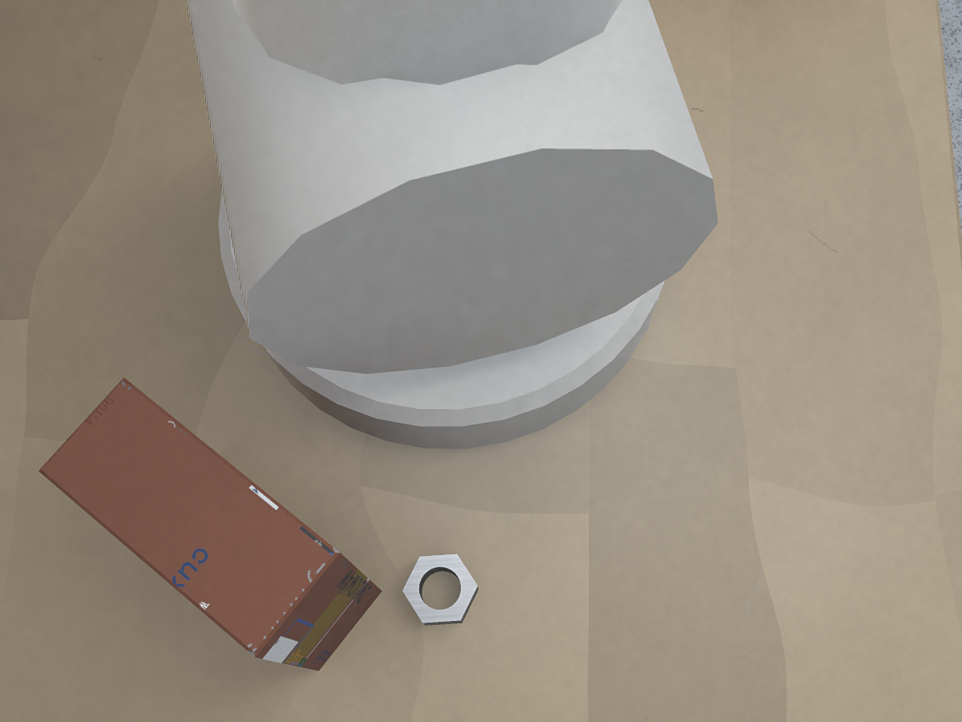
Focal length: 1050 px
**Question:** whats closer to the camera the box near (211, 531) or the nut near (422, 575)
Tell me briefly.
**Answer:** Should be the box.

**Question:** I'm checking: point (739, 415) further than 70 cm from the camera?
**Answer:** No

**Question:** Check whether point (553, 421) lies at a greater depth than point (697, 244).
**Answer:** Yes

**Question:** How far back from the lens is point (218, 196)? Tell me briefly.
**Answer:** 36.3 cm.

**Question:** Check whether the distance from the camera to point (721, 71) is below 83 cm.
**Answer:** Yes

